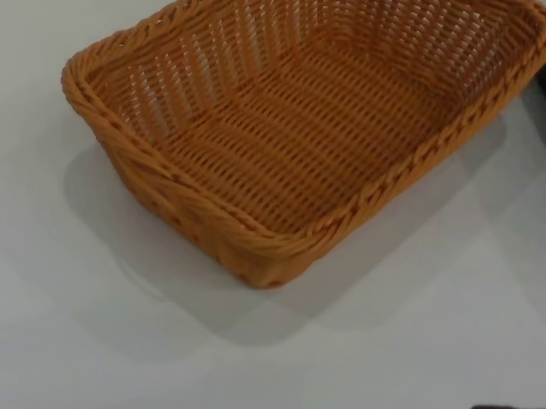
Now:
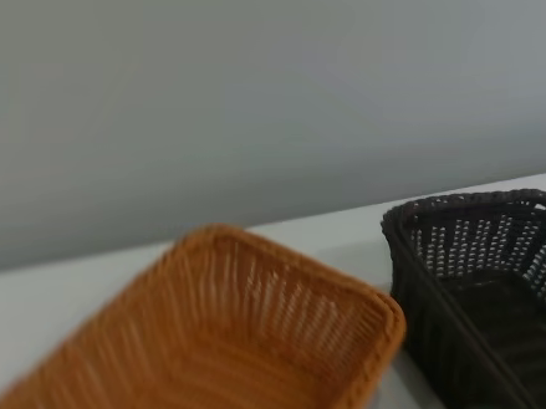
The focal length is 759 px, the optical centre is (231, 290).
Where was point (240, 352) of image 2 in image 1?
[358, 63]
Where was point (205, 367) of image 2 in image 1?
[317, 72]
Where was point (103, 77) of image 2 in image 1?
out of view
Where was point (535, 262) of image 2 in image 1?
out of view
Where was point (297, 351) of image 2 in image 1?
[422, 70]
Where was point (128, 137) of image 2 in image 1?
out of view
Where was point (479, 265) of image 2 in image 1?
out of view
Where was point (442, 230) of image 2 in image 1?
out of view
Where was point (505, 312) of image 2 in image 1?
out of view
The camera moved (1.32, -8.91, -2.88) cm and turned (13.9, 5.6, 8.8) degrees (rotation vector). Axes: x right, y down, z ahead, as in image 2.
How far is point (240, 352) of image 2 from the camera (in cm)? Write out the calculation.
Match in image 1: (358, 63)
Lens distortion: small
Corrected for the turn = (358, 63) rotated by (-13.9, -5.6, -8.8) degrees = (258, 244)
Parallax in y = 244 − 352 = -108 px
Pixels from centre = 244 − 290 = -46 px
Depth = (focal length × move down − pixels from centre × move ahead) / parallax = (759 × (-8.91) − (-46) × (-2.88)) / (-108) = (-6762.69 − 132.48) / (-108) = -6895.17 / (-108) = 63.8 cm
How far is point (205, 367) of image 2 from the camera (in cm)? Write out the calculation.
Match in image 1: (317, 72)
Lens distortion: small
Corrected for the turn = (317, 72) rotated by (-13.9, -5.6, -8.8) degrees = (221, 257)
Parallax in y = 257 − 367 = -110 px
Pixels from centre = 257 − 290 = -33 px
Depth = (focal length × move down − pixels from centre × move ahead) / parallax = (759 × (-8.91) − (-33) × (-2.88)) / (-110) = (-6762.69 − 95.04) / (-110) = -6857.73 / (-110) = 62.3 cm
